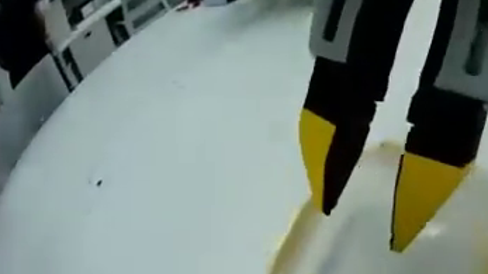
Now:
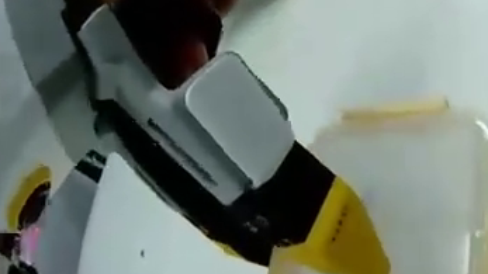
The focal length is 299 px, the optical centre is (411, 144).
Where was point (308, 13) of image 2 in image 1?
hidden
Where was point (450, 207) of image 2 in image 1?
[434, 247]
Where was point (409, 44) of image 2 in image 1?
hidden
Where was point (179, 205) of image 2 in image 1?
moved
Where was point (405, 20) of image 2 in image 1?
hidden
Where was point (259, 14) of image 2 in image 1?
[295, 14]
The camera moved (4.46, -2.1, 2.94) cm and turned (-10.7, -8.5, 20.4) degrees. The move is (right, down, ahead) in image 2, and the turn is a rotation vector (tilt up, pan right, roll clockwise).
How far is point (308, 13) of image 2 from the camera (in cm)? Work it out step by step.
In image 1: hidden, so can't triangulate
Depth by eye ~ 41.5 cm
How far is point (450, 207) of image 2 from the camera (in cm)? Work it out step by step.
In image 1: (434, 247)
Lens distortion: small
With the camera's turn undone = (434, 247) rotated by (10.7, 8.5, -20.4) degrees = (501, 169)
Parallax in x = 501 - 450 = 51 px
Pixels from centre = 501 - 411 = 90 px
Depth = (focal length * move right - pixels from centre * move ahead) / parallax = (299 * 4.46 - 90 * 2.94) / 51 = (1333.54 - 264.6) / 51 = 1068.94 / 51 = 21.0 cm
